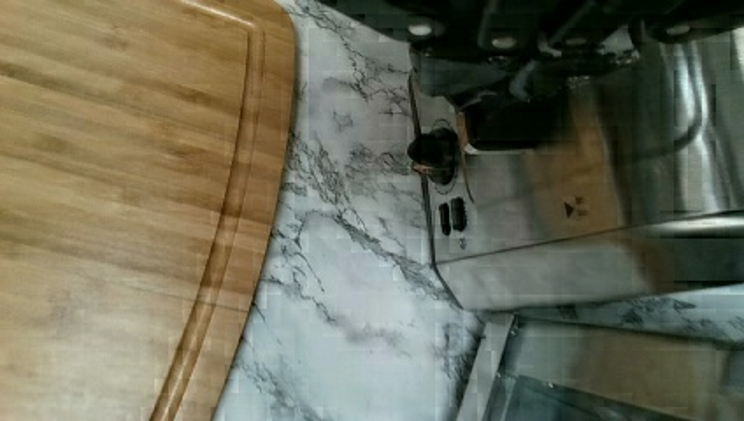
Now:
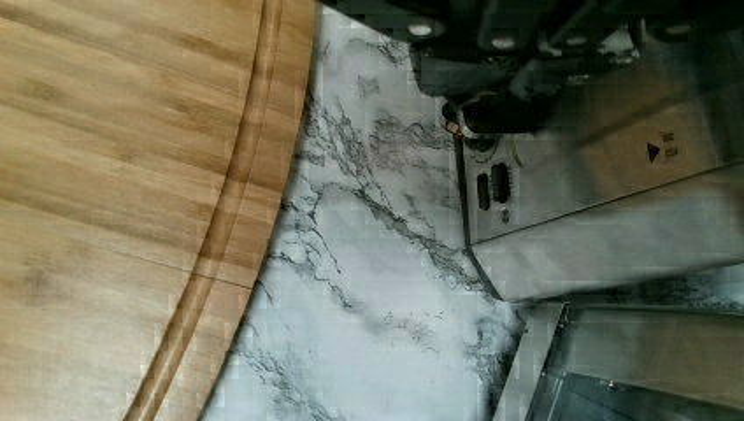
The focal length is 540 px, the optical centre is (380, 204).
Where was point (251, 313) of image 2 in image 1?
[248, 331]
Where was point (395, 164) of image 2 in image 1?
[369, 190]
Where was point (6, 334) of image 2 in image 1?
[36, 363]
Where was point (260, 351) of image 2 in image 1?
[256, 364]
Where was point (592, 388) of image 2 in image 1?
[537, 388]
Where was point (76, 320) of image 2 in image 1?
[97, 347]
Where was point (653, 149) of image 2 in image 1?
[569, 208]
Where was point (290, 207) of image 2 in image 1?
[277, 235]
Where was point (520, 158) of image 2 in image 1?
[473, 196]
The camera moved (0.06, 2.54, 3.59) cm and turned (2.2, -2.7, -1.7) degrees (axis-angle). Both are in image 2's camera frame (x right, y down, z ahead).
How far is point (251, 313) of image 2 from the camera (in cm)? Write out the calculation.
In image 1: (248, 331)
Lens distortion: small
Corrected for the turn = (248, 331) rotated by (-2.2, 2.7, 1.7) degrees = (270, 348)
Parallax in y = 348 − 313 = 35 px
Pixels from centre = 348 − 204 = 144 px
Depth = (focal length × move down − pixels from centre × move ahead) / parallax = (540 × 2.54 − 144 × 3.59) / 35 = (1371.6 − 516.96) / 35 = 854.64 / 35 = 24.4 cm
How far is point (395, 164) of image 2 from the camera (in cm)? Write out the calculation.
In image 1: (369, 190)
Lens distortion: small
Corrected for the turn = (369, 190) rotated by (-2.2, 2.7, 1.7) degrees = (395, 211)
Parallax in y = 211 − 164 = 47 px
Pixels from centre = 211 − 204 = 7 px
Depth = (focal length × move down − pixels from centre × move ahead) / parallax = (540 × 2.54 − 7 × 3.59) / 47 = (1371.6 − 25.13) / 47 = 1346.47 / 47 = 28.6 cm
